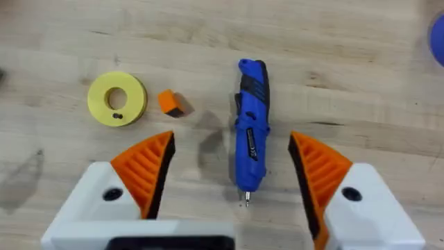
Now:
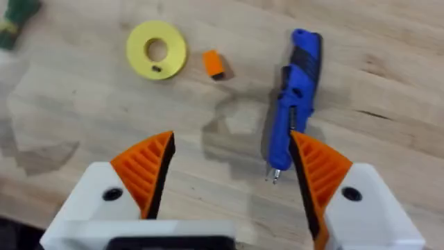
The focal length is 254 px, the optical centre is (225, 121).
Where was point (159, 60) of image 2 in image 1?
[119, 107]
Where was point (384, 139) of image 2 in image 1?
[342, 144]
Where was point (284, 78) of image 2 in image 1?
[237, 105]
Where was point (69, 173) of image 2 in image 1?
[41, 234]
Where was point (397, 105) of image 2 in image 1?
[345, 111]
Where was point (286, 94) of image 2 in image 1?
[241, 118]
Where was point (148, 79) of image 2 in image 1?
[111, 127]
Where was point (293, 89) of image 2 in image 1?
[246, 113]
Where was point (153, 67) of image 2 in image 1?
[115, 115]
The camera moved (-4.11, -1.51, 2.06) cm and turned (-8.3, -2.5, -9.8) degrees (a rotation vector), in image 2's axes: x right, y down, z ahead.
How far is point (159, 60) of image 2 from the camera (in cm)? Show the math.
Same point in image 1: (119, 107)
Lens distortion: small
With the camera's turn undone = (119, 107) rotated by (8.3, 2.5, 9.8) degrees = (137, 53)
Shift in x = 137 − 159 = -22 px
Pixels from centre = 137 − 225 = -88 px
Depth = (focal length × move right − pixels from centre × move ahead) / shift = (254 × (-4.11) − (-88) × 2.06) / (-22) = (-1043.94 − (-181.28)) / (-22) = -862.66 / (-22) = 39.2 cm
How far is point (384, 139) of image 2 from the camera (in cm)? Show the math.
Same point in image 1: (342, 144)
Lens distortion: small
With the camera's turn undone = (342, 144) rotated by (8.3, 2.5, 9.8) degrees = (352, 128)
Shift in x = 352 − 384 = -32 px
Pixels from centre = 352 − 225 = 127 px
Depth = (focal length × move right − pixels from centre × move ahead) / shift = (254 × (-4.11) − 127 × 2.06) / (-32) = (-1043.94 − 261.62) / (-32) = -1305.56 / (-32) = 40.8 cm
